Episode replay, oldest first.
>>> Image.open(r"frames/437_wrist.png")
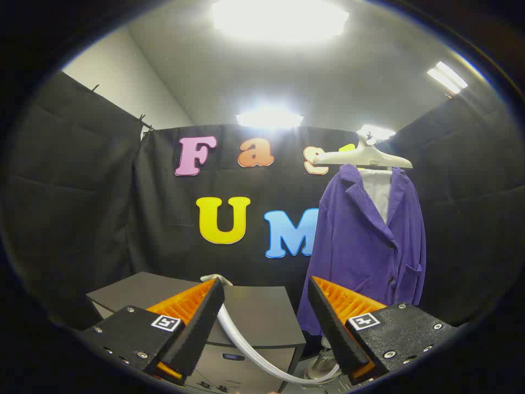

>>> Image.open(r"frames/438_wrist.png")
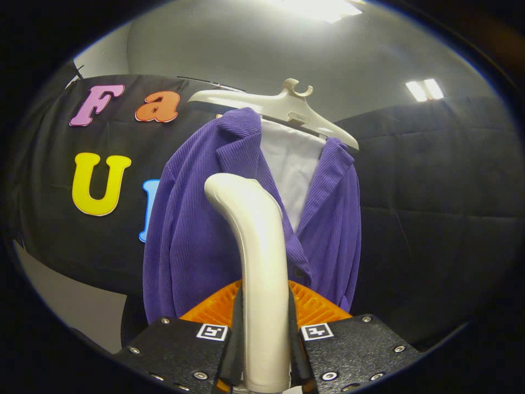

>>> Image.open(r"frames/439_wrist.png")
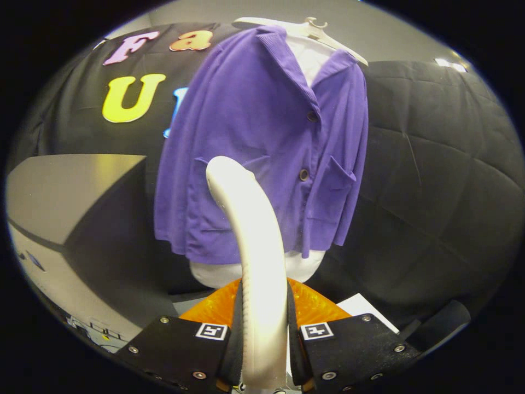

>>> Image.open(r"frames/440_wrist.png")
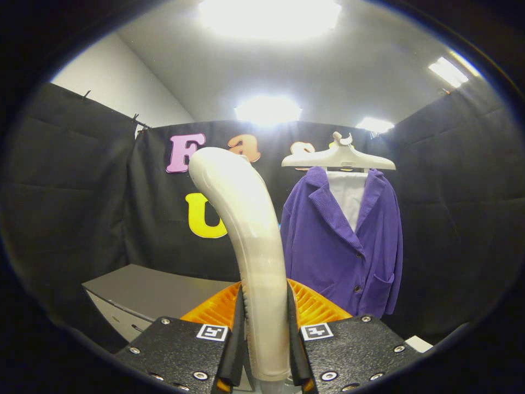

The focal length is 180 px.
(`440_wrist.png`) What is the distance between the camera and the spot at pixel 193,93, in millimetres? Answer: 2034 millimeters
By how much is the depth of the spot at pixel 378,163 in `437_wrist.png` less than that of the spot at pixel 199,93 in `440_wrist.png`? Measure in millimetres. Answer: 1571 millimeters
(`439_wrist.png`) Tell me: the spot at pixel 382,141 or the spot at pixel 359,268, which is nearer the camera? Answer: the spot at pixel 382,141
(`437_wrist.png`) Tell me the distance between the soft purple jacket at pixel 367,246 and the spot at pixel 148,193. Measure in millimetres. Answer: 1127 millimeters
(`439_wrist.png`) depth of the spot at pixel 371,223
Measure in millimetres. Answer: 539 millimeters
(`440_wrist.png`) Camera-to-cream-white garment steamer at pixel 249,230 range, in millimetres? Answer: 111 millimeters
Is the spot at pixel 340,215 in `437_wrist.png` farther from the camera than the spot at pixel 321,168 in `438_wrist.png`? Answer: yes
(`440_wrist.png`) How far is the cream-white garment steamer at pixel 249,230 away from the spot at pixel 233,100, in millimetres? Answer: 2767 millimeters
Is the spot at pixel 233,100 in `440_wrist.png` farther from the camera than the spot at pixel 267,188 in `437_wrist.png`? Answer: yes
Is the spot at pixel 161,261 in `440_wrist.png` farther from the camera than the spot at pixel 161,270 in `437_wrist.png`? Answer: no
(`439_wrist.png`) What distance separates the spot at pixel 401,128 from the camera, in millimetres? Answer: 404 millimeters
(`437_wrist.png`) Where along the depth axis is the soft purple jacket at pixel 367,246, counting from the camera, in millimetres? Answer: 416 millimeters
